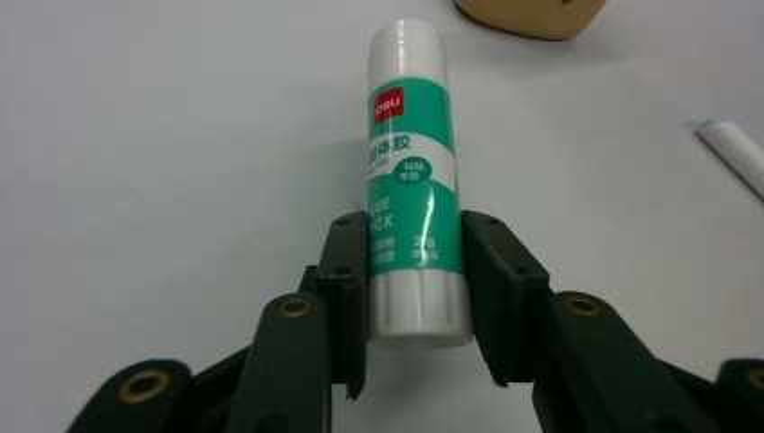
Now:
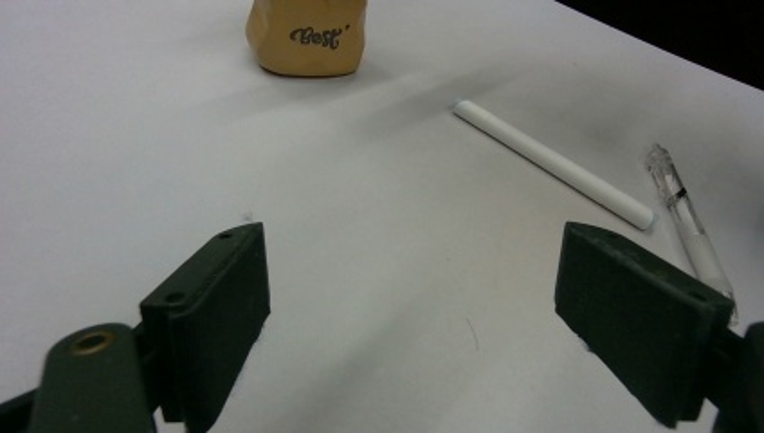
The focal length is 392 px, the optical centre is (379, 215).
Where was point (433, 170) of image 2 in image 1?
[656, 217]
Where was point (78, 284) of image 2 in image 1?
[198, 256]
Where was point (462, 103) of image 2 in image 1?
[720, 125]
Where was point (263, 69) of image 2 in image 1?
[459, 9]
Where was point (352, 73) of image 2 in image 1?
[569, 39]
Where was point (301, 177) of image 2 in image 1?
[481, 180]
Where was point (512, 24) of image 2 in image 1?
out of view
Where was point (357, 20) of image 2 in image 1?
out of view
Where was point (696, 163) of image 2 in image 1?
out of view
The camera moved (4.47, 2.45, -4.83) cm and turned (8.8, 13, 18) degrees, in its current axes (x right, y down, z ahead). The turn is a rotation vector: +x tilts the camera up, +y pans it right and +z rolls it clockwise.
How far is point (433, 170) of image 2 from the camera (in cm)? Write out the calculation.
Match in image 1: (656, 217)
Lens distortion: small
With the camera's turn undone = (656, 217) rotated by (-8.8, -13, -18) degrees = (538, 210)
Parallax in x = 538 - 433 = 105 px
Pixels from centre = 538 - 379 = 159 px
Depth = (focal length × move right - pixels from centre × move ahead) / parallax = (392 × 4.47 - 159 × (-4.83)) / 105 = (1752.24 - (-767.97)) / 105 = 2520.21 / 105 = 24.0 cm
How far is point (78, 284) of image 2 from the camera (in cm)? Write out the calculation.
Match in image 1: (198, 256)
Lens distortion: small
With the camera's turn undone = (198, 256) rotated by (-8.8, -13, -18) degrees = (103, 409)
Parallax in y = 409 - 284 = 125 px
Pixels from centre = 409 - 215 = 194 px
Depth = (focal length × move down - pixels from centre × move ahead) / parallax = (392 × 2.45 - 194 × (-4.83)) / 125 = (960.4 - (-937.02)) / 125 = 1897.42 / 125 = 15.2 cm
